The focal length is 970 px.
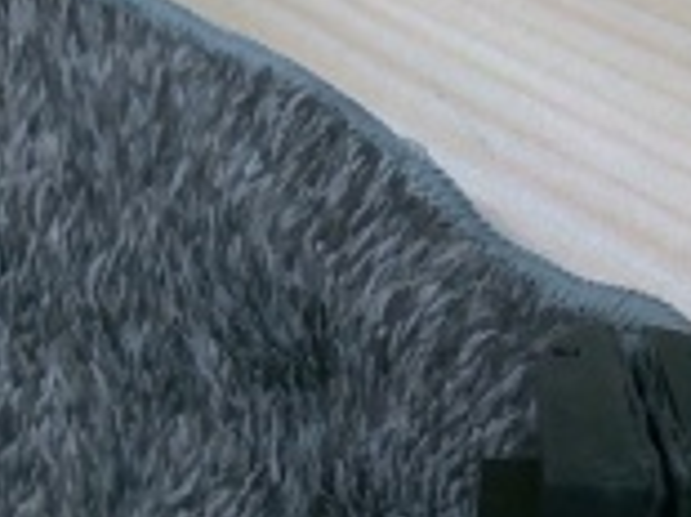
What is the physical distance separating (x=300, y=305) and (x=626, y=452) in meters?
0.09

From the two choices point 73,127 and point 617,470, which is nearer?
point 617,470

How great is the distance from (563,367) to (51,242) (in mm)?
108

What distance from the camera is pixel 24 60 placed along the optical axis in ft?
0.63

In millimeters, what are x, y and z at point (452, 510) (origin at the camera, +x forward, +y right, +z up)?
(129, 15, -34)

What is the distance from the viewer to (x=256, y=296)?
163 mm

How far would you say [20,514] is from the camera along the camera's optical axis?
15.0 cm

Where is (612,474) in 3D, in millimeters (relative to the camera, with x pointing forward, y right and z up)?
(77, 22, -18)

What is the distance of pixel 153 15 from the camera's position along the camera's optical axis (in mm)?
188

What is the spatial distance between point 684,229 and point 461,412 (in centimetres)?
5.5

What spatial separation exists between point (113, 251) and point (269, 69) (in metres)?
0.04

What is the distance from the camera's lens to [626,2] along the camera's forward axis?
18.7 centimetres

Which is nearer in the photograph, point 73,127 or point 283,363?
point 283,363

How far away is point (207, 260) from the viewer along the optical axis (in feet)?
0.56

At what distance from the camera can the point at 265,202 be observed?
0.17 metres

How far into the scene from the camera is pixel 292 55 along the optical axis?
0.20m

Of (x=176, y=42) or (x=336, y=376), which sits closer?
(x=336, y=376)
